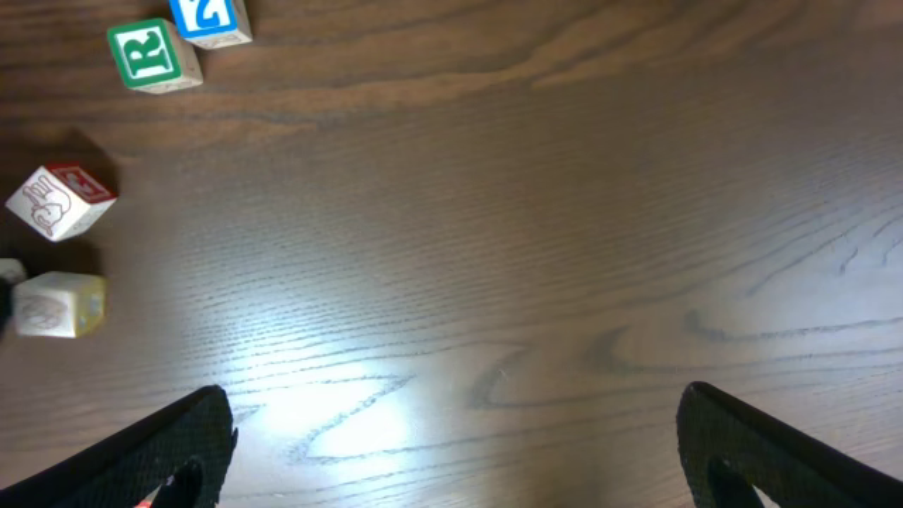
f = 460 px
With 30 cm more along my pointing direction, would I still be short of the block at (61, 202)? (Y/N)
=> N.
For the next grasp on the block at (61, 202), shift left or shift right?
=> Left.
